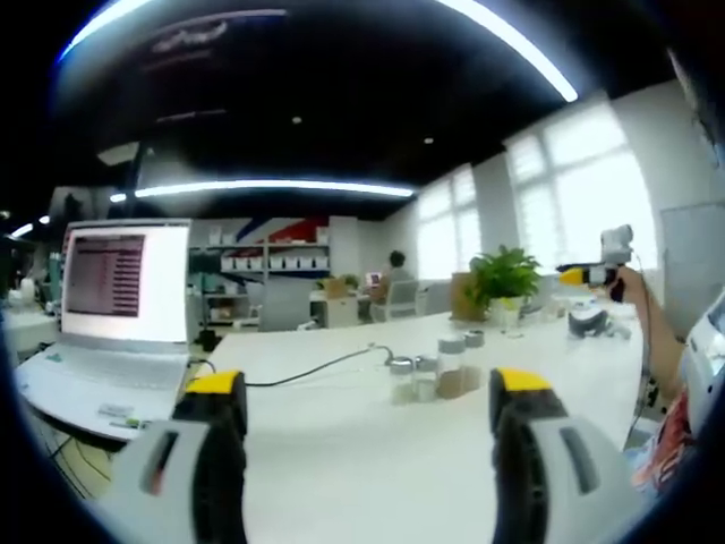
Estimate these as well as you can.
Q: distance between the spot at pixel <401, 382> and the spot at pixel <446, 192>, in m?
3.88 m
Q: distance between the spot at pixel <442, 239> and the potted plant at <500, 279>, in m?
3.12 m
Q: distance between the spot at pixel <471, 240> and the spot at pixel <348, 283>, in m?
1.94 m
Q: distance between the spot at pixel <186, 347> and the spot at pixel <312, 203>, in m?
5.49 m
